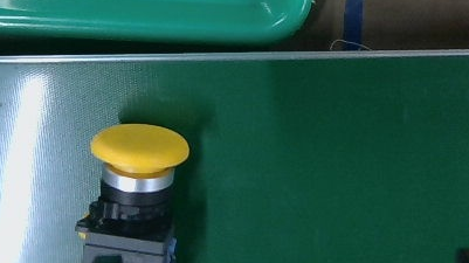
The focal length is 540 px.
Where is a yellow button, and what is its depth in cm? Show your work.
Pixel: (138, 150)
Edges: (91, 150), (188, 150)
Apparent size = 188 - 91 = 97 px
Actual size ≈ 3.8 cm
Depth = focal length · actual size / apparent size = 540 · 3.8 / 97 = 21.2 cm
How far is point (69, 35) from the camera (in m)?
0.27
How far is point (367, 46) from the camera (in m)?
0.30
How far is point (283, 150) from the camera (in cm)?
23.4
